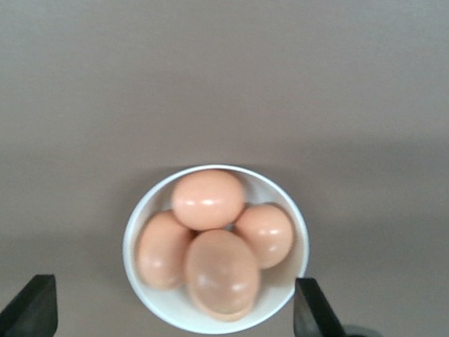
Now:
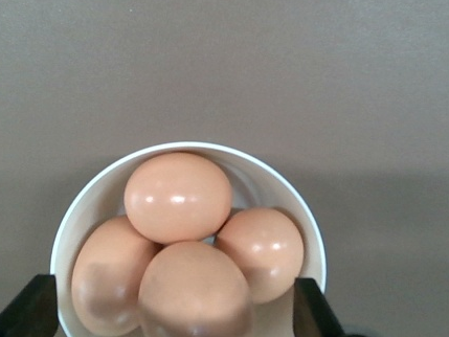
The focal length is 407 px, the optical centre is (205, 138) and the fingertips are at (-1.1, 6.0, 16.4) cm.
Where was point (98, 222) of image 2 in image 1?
[152, 215]
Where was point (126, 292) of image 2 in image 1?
[175, 262]
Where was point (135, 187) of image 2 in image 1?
[178, 195]
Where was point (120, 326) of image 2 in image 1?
[172, 284]
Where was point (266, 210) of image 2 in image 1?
[267, 207]
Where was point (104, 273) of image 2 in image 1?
[160, 251]
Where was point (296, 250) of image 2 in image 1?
[288, 234]
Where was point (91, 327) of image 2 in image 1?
[152, 284]
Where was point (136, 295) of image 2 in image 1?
[182, 265]
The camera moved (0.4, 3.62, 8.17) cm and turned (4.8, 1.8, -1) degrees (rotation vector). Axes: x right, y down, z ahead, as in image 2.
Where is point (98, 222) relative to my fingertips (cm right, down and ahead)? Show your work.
In image 1: (152, 215)
Lens distortion: small
Without the rotation = (152, 215) rotated by (-4.8, -1.8, 1) degrees = (136, 250)
Disparity in x = 136 - 98 = 38 px
Pixels from centre = 136 - 205 = -69 px
Depth = (focal length * move right - pixels from centre * move ahead) / disparity = (407 * 0.4 - (-69) * 8.17) / 38 = (162.8 - (-563.73)) / 38 = 726.53 / 38 = 19.1 cm
Right of the camera = (x - centre x) * depth / focal length = (98 - 205) * 19.1 / 407 = -5.0 cm
Down from the camera = (y - centre y) * depth / focal length = (222 - 138) * 19.1 / 407 = 3.9 cm
From the fingertips = (right, down, depth) - fingertips = (-5.0, 3.9, 19.1) - (-1.1, 6.0, 16.4) = (-3.9, -2.1, 2.7) cm
Is that point where the fingertips would close? no
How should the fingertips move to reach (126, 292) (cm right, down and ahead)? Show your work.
In image 1: (175, 262)
Lens distortion: small
Without the rotation = (175, 262) rotated by (-4.8, -1.8, 1) degrees = (158, 300)
Disparity in x = 158 - 126 = 32 px
Pixels from centre = 158 - 205 = -47 px
Depth = (focal length * move right - pixels from centre * move ahead) / disparity = (407 * 0.4 - (-47) * 8.17) / 32 = (162.8 - (-383.99)) / 32 = 546.79 / 32 = 17.1 cm
Right of the camera = (x - centre x) * depth / focal length = (126 - 205) * 17.1 / 407 = -3.3 cm
Down from the camera = (y - centre y) * depth / focal length = (292 - 138) * 17.1 / 407 = 6.5 cm
From the fingertips = (right, down, depth) - fingertips = (-3.3, 6.5, 17.1) - (-1.1, 6.0, 16.4) = (-2.2, 0.5, 0.7) cm
Is that point where the fingertips would close? maybe
